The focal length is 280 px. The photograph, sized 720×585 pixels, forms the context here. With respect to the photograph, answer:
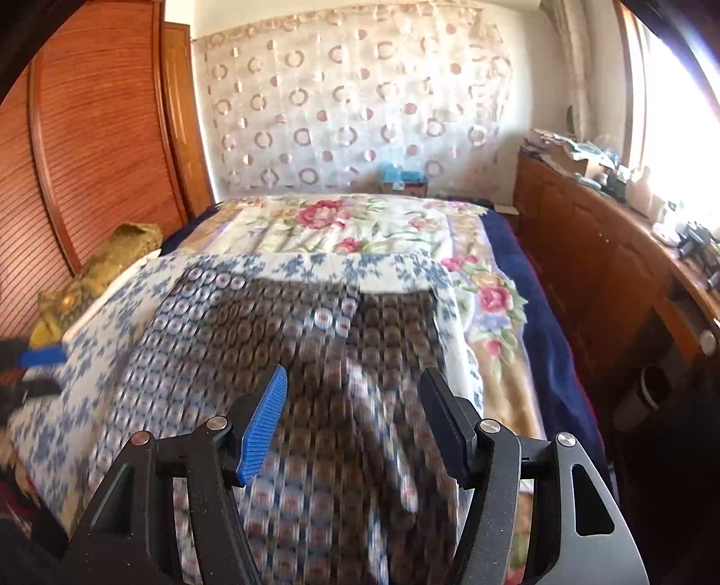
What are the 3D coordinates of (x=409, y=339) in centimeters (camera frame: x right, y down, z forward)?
(4.9, 3.6, 23.7)

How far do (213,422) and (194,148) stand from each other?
2.409m

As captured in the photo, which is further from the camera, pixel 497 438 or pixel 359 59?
pixel 359 59

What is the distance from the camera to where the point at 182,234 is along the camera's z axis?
3.461ft

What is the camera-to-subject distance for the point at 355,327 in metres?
0.246

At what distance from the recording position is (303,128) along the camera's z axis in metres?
1.723

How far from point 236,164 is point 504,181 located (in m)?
2.111

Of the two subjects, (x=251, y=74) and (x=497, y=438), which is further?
(x=251, y=74)

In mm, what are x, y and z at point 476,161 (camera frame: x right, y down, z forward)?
(876, -973, 1660)

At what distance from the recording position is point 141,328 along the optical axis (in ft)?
0.958

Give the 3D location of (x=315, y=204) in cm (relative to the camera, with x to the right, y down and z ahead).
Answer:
(-17.9, -44.9, 127.2)

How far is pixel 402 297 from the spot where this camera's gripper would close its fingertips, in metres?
0.171

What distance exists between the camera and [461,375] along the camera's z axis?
22.4 centimetres

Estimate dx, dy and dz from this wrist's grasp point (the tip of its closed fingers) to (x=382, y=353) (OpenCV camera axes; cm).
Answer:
(2.3, 0.9, 9.5)

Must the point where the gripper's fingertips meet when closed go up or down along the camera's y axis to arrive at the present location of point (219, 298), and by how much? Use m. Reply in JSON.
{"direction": "up", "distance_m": 0.036}

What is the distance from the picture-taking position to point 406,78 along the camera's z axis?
139.7 cm

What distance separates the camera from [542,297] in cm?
69.3

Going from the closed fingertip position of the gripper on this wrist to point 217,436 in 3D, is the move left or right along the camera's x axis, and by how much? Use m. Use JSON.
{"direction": "left", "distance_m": 0.040}

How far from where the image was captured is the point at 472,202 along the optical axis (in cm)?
178.1

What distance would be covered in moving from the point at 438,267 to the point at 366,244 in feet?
2.075

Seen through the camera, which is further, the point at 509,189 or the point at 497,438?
the point at 509,189

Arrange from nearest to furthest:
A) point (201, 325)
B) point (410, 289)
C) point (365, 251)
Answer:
point (201, 325), point (410, 289), point (365, 251)

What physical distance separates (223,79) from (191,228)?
1442 mm

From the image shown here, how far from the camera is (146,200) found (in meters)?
0.938

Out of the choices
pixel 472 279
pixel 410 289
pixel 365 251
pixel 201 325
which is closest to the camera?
pixel 201 325

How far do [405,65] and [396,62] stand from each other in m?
0.066

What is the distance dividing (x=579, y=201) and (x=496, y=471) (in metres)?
1.499
